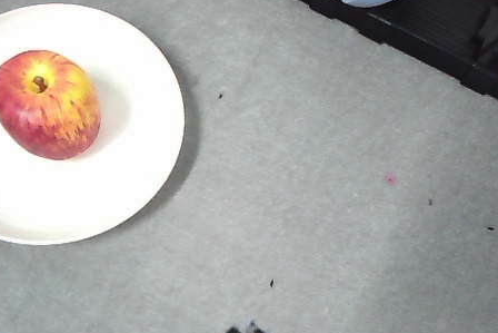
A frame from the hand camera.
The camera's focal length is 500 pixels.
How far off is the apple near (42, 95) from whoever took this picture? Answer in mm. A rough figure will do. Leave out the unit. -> 342
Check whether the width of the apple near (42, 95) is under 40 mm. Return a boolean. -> False
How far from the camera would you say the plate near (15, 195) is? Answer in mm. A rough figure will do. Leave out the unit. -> 392
